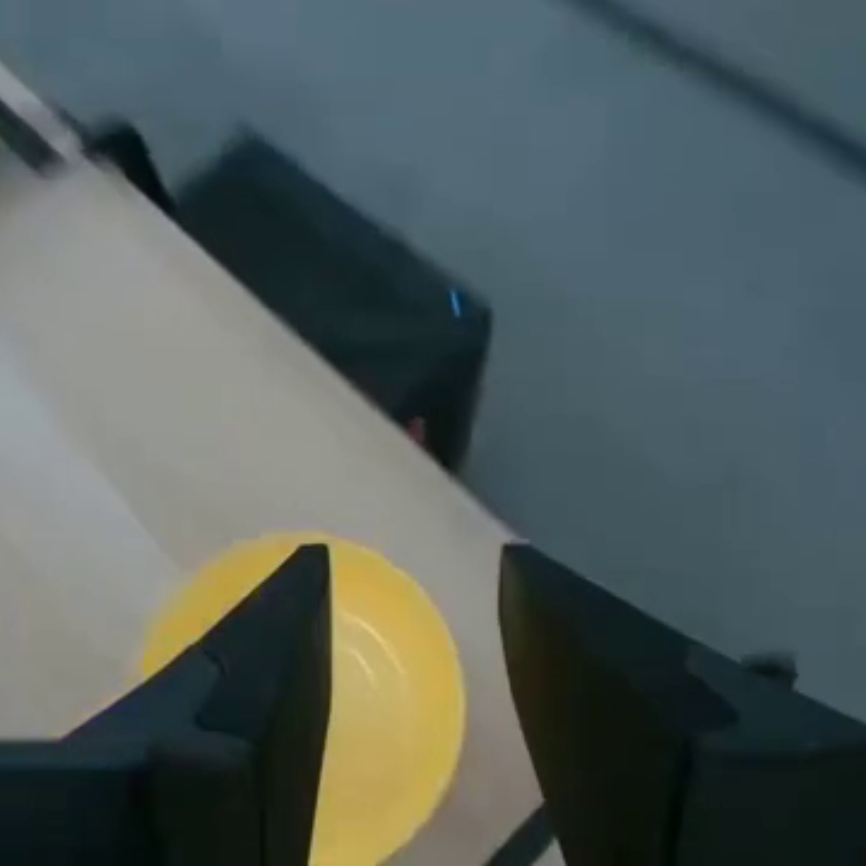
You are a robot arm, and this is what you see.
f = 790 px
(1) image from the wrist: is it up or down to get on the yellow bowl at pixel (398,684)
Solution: Down
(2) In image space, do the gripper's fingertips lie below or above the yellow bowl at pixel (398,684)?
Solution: Above
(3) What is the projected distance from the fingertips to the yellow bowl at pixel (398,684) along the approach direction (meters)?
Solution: 0.128 metres
